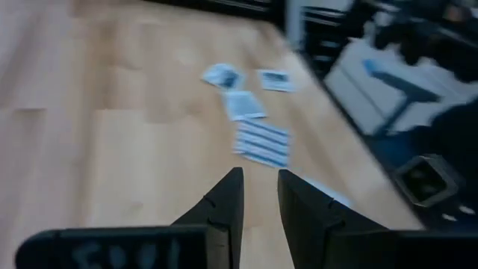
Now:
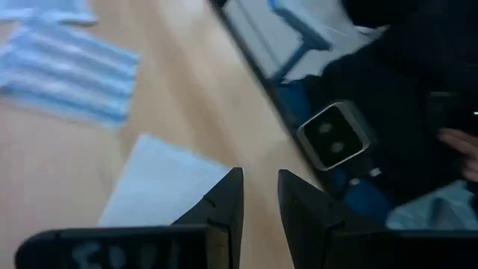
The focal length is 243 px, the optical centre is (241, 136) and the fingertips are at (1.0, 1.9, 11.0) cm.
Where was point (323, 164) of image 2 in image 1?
[418, 200]
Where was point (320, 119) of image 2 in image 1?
[412, 167]
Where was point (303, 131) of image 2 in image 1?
[399, 174]
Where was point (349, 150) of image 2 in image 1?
[436, 191]
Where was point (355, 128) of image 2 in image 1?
[444, 176]
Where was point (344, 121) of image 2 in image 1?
[433, 170]
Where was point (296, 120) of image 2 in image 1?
[393, 167]
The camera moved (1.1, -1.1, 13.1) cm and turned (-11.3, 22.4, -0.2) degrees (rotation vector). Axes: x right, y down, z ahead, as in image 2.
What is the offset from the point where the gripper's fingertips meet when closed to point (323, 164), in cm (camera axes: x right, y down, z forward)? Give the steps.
Same point in image 1: (418, 200)
Lens distortion: small, but there's too little parallax to triangulate reliably
Depth by eye ≈ 20.1 cm
Right of the camera = (x - centre x) × depth / focal length = (323 - 241) × 20.1 / 243 = 6.8 cm
Down from the camera = (y - centre y) × depth / focal length = (164 - 136) × 20.1 / 243 = 2.3 cm
Offset = (right, down, depth) - fingertips = (6.8, 2.3, 20.1) - (1.0, 1.9, 11.0) = (5.8, 0.4, 9.1) cm
Between the fingers? no
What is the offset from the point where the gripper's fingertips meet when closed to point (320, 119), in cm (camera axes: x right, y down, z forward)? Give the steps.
Same point in image 1: (412, 167)
Lens distortion: small, but there's too little parallax to triangulate reliably
Depth by eye ≈ 20.1 cm
Right of the camera = (x - centre x) × depth / focal length = (320 - 241) × 20.1 / 243 = 6.5 cm
Down from the camera = (y - centre y) × depth / focal length = (119 - 136) × 20.1 / 243 = -1.4 cm
Offset = (right, down, depth) - fingertips = (6.5, -1.4, 20.1) - (1.0, 1.9, 11.0) = (5.5, -3.3, 9.1) cm
Between the fingers? no
